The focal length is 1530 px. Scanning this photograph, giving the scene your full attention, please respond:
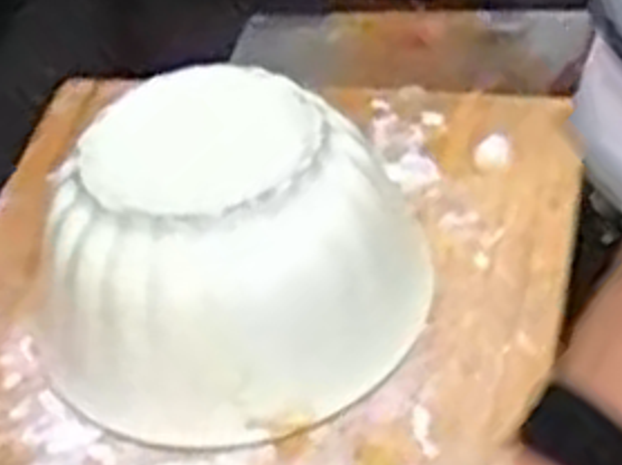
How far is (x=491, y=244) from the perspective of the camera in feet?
2.443

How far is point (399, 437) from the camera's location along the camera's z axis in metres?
0.659

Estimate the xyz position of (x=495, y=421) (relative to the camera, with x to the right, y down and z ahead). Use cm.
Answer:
(8.0, 8.2, 65.8)

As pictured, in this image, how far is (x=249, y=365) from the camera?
65.2 centimetres

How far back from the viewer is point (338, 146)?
2.204 ft

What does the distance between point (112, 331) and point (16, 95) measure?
1.380ft

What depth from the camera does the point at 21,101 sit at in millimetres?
1023

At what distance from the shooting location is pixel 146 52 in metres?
1.080

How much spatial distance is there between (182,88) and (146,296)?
0.429ft

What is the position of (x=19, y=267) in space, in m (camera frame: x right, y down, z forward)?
(-0.148, 0.018, 0.785)

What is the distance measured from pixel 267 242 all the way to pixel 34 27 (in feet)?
1.509

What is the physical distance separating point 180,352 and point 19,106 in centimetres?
43.9

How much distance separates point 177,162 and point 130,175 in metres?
0.021

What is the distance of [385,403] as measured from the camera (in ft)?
2.214

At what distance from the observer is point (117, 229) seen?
65.3 cm

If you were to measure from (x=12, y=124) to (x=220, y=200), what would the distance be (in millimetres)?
402

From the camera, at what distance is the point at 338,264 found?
2.166ft

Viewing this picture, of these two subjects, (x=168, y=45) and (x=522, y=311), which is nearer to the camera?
(x=522, y=311)

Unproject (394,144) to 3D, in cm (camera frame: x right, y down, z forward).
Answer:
(4.5, -4.7, 81.1)

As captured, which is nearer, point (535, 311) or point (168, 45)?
point (535, 311)
